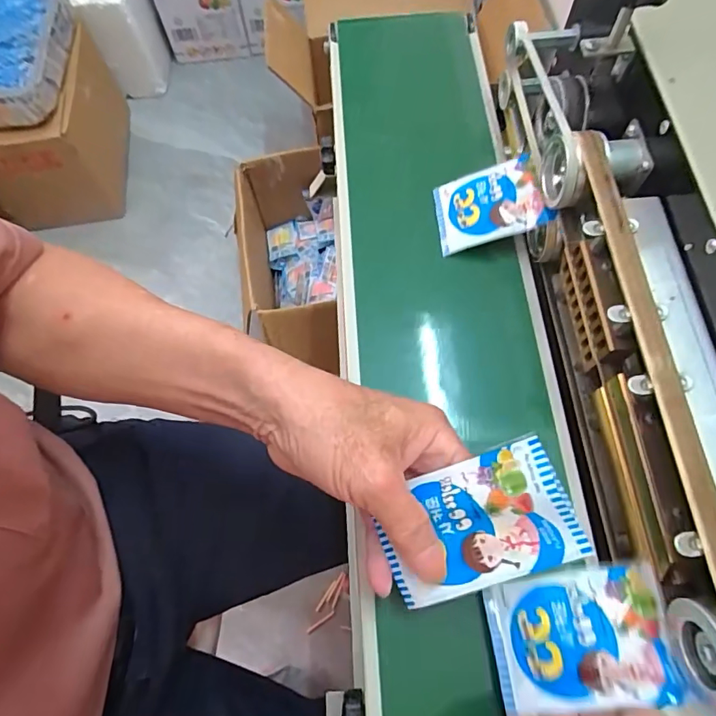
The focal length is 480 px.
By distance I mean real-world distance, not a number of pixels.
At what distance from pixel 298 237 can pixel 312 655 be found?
0.856 m

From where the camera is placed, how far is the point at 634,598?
0.870 ft

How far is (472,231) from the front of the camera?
0.382 metres

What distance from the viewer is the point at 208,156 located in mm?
1316

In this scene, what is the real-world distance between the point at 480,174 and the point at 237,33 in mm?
1399

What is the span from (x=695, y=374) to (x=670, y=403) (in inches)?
1.20

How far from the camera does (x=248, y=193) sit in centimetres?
101.8

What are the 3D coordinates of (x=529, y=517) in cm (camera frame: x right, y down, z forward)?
(8.5, 7.9, 23.8)

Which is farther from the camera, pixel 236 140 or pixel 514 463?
pixel 236 140

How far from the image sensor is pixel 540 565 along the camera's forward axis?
24.0 centimetres

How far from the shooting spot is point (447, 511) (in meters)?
0.255

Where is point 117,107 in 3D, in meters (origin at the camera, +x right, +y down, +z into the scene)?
(-0.596, -0.620, 1.191)

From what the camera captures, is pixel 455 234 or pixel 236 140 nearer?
pixel 455 234

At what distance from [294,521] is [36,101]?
1.013 m

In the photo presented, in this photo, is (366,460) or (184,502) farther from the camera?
(184,502)

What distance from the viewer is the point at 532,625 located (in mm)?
271

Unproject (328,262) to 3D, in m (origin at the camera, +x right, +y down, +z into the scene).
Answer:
(-0.058, -0.189, 0.955)

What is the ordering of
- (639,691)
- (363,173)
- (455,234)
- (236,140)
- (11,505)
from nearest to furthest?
1. (11,505)
2. (639,691)
3. (455,234)
4. (363,173)
5. (236,140)

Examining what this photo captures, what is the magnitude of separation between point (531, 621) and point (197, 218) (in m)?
1.210

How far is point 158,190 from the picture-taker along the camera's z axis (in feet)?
4.221

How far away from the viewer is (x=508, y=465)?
24.7 cm

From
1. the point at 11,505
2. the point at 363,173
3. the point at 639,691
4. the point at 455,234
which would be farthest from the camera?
the point at 363,173

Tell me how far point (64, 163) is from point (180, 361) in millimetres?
1065
